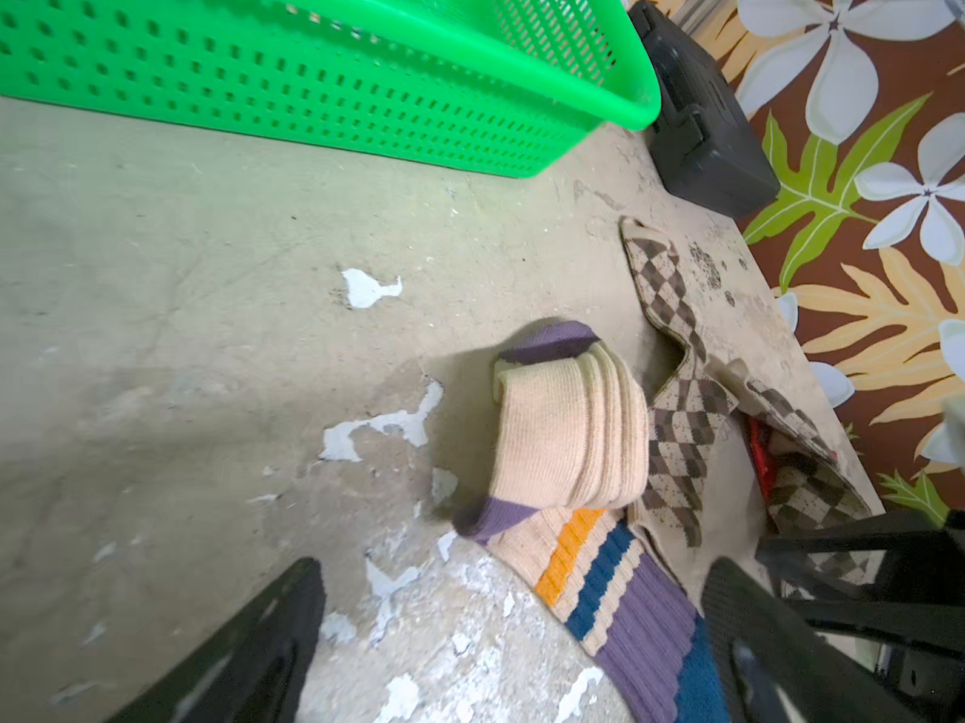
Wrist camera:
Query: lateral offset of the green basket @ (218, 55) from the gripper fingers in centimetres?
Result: left: 10.7
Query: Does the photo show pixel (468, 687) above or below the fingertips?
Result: below
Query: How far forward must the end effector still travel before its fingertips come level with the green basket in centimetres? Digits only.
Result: 11.2
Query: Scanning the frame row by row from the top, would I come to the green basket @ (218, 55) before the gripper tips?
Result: yes
